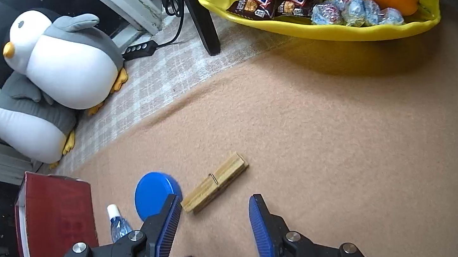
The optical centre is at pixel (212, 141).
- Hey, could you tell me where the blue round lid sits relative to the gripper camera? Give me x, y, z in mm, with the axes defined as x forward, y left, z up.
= 163, 52, -40
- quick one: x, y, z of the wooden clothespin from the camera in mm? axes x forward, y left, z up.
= 139, -2, -28
